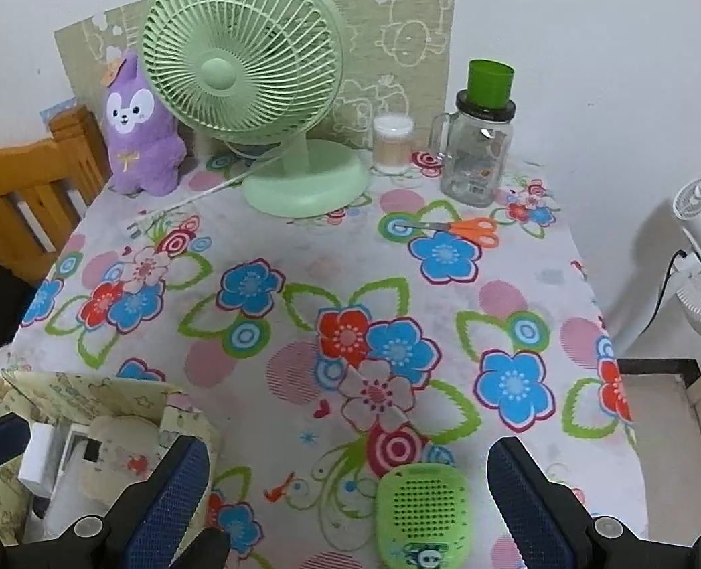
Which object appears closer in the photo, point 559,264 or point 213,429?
point 213,429

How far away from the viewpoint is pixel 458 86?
53.5 centimetres

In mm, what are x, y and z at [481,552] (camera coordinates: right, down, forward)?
(101, 199, 251)

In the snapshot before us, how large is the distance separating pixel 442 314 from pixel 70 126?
0.622 metres

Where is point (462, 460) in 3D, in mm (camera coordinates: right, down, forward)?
(91, 140, 303)

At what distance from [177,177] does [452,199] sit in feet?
1.297

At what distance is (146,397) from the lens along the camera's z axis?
0.255m

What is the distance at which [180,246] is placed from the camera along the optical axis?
0.483 m

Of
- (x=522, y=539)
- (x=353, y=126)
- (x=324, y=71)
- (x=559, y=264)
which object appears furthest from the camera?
(x=353, y=126)

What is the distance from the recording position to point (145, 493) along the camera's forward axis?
0.076 meters

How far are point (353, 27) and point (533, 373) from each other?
18.74 inches

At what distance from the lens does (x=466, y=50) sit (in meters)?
0.492

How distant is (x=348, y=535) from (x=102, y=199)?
603mm

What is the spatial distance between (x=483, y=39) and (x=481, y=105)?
14.9 cm

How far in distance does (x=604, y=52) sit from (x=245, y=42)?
501 millimetres

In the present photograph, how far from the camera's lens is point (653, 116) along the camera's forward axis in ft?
1.664

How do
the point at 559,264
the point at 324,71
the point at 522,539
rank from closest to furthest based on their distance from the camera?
the point at 522,539 → the point at 324,71 → the point at 559,264

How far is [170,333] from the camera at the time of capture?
394mm

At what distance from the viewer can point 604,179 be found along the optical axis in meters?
0.615

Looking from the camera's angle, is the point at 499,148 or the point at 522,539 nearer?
the point at 522,539

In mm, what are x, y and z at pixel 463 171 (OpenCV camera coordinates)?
(138, -141, 481)

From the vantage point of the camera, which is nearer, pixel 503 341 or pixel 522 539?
pixel 522 539

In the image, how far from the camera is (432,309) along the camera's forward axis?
0.406 m
